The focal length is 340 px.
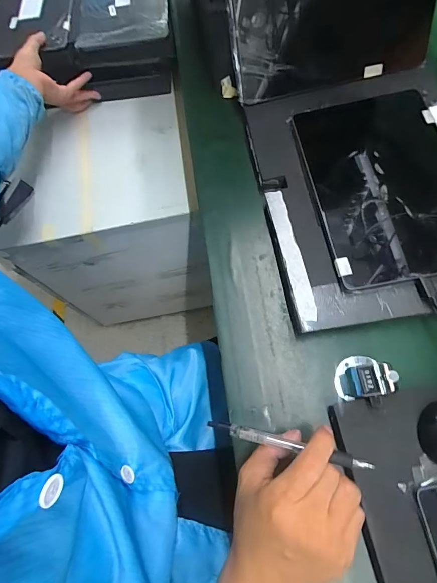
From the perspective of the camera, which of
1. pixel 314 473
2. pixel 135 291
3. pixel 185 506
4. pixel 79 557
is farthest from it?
pixel 135 291

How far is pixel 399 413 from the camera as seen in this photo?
0.337m

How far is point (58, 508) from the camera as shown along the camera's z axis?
0.250 meters

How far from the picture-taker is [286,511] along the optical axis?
0.255m

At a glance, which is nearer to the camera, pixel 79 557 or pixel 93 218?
pixel 79 557

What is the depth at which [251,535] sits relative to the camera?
0.886 ft

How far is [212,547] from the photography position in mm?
471

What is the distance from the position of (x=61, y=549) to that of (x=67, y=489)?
43mm

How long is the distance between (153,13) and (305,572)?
776 mm

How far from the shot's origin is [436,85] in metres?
0.443

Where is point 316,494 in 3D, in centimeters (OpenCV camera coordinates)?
(7.6, 15.8, 26.3)

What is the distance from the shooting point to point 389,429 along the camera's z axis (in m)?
0.334

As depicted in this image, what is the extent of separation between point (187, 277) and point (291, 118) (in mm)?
489

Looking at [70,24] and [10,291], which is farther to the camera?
[70,24]

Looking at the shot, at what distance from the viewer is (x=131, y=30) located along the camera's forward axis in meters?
0.561

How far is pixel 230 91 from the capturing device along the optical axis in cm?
49.2

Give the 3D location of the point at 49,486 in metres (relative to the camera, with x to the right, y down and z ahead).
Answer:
(-0.107, 0.124, 0.212)

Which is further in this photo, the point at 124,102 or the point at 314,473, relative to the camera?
the point at 124,102

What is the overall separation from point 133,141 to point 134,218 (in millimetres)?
164

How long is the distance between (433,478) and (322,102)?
0.445 meters

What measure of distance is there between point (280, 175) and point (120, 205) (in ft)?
0.986

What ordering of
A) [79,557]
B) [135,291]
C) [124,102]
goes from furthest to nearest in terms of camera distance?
1. [135,291]
2. [124,102]
3. [79,557]

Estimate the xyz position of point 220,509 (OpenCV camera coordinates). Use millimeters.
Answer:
(2, 321, 495)
